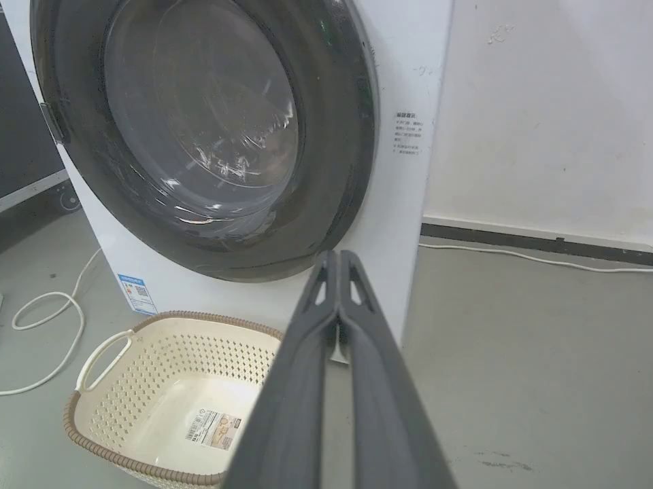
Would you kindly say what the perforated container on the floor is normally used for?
Holding laundry

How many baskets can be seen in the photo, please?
One basket

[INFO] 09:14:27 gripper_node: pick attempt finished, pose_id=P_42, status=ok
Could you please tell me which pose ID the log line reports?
The log line reports the pose ID P_42.

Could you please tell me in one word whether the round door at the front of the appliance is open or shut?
Shut

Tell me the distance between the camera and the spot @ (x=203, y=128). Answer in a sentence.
The z-distance from the camera to the spot @ (x=203, y=128) is 49.9 cm.

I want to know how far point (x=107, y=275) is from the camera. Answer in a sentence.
Relative to the camera, point (x=107, y=275) sits at a depth of 94.3 cm.

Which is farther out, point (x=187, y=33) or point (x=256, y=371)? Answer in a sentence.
Of point (x=187, y=33) and point (x=256, y=371), the more remote from the camera is point (x=256, y=371).

